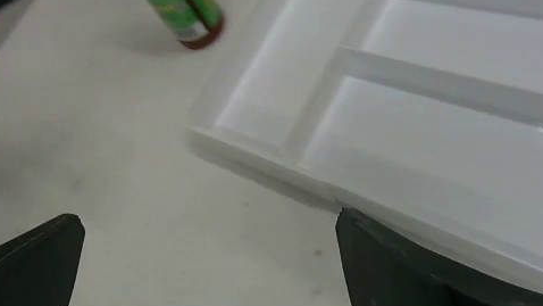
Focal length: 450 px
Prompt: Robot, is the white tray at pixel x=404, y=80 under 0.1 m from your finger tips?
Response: Nope

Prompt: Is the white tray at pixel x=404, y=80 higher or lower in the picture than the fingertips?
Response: Higher

